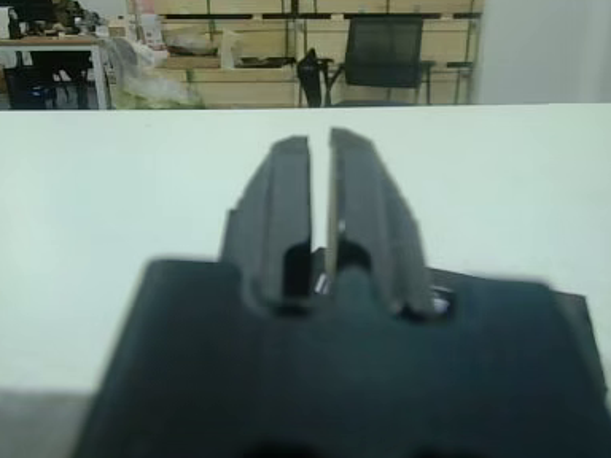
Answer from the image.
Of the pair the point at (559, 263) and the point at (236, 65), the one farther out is the point at (236, 65).
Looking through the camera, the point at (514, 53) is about 266 centimeters away.
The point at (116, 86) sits 283 centimeters from the camera.
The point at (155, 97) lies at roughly 285 centimeters from the camera.
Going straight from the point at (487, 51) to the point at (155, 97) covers 204 centimeters.
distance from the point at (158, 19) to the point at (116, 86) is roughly 48 centimeters
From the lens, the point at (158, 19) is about 281 centimeters away.
